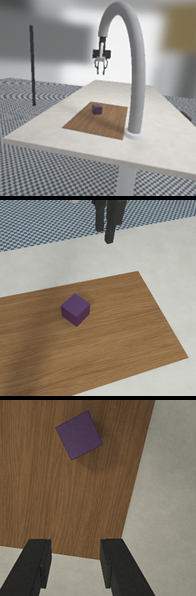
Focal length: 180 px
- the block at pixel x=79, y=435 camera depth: 255 mm
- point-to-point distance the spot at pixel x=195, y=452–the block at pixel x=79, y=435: 209 mm
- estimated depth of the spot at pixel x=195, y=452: 335 mm
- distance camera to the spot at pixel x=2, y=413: 280 mm
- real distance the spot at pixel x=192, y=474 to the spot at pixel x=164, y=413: 118 mm
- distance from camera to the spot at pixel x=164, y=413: 310 mm
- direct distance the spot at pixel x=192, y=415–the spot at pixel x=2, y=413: 311 mm
